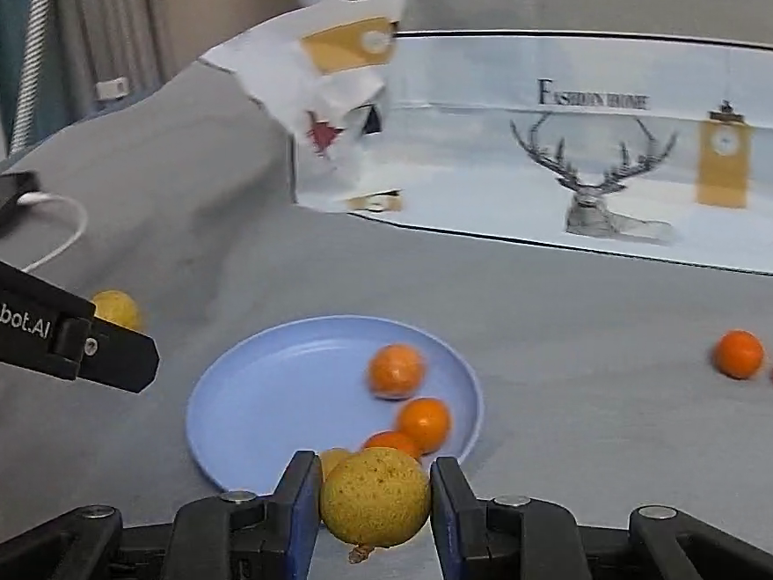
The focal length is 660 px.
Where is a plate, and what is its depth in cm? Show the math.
Location: (278, 394)
Endpoints: (185, 423), (474, 372)
Apparent size = √((474 - 185)² + (423 - 372)²) = 293 px
True size ≈ 19.6 cm
Distance = focal length · true size / apparent size = 660 · 19.6 / 293 = 44.2 cm
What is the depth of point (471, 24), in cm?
68.9
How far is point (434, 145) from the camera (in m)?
0.77
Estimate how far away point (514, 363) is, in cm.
48.3
